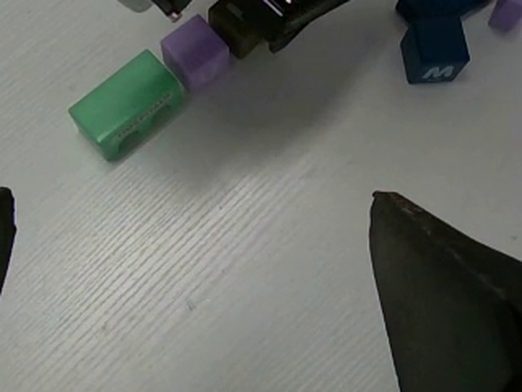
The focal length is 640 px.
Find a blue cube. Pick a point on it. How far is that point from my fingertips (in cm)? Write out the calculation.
Where the fingertips would meet: pixel (187, 205), depth ≈ 14.9 cm
Blue cube: pixel (435, 46), depth ≈ 37.3 cm
Ahead = object depth - fingertip depth = 37.3 - 14.9 = 22.4 cm
Right of the fingertips ≈ 13.7 cm
Down from the fingertips ≈ -6.8 cm
Straight-line distance = √(ahead² + right² + down²) = √(22.4² + 13.7² + (-6.8)²) = 27.1 cm
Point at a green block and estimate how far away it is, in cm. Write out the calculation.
Location: (119, 114)
Opposite edges: (88, 138), (172, 73)
Size in pixels = √((172 - 88)² + (138 - 73)²) = 106 px
True size ≈ 6.0 cm
Distance from the camera = focal length × true size / size in pixels = 640 × 6.0 / 106 = 36.2 cm
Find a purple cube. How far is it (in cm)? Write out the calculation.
Location: (195, 52)
Opposite edges: (175, 29), (215, 78)
Size in pixels = √((215 - 175)² + (78 - 29)²) = 63 px
True size ≈ 3.8 cm
Distance from the camera = focal length × true size / size in pixels = 640 × 3.8 / 63 = 38.6 cm
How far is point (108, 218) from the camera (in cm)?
37.0
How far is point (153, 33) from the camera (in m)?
0.411
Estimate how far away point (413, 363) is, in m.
0.116
